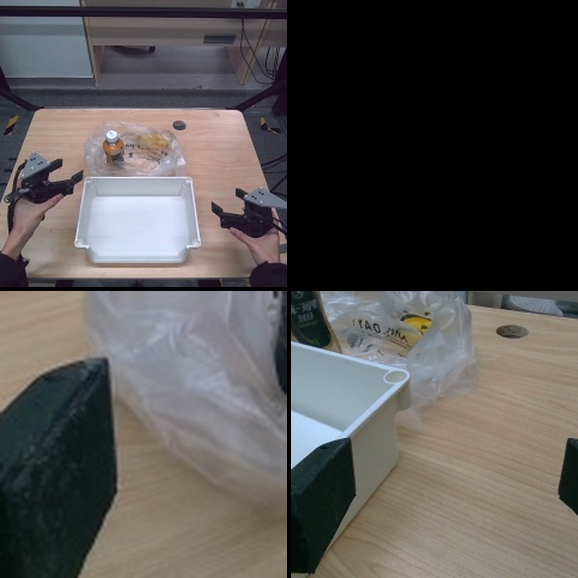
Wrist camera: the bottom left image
- Checking: how far is the open plastic bag at pixel x=224, y=331 from my camera right now (metres)? Digits only.
= 0.233
- Please give distance of the open plastic bag at pixel x=224, y=331 from the spot at x=238, y=420. (in metres) Digits only.
= 0.057
- Camera-to-spot at x=238, y=420 range (metres)? Digits only.
= 0.189
- The spot at x=107, y=462 and the spot at x=274, y=295: which of them is farther from the lens?
= spot at x=274, y=295
- The spot at x=274, y=462 — depth (metres)? Digits only.
= 0.184
- Determine whether the spot at x=238, y=562 is located at a distance greater than 0.2 m from the camera. True or false?
= True.
- How far is the spot at x=249, y=378 from me, looking through this camera (metres)? Digits only.
= 0.228
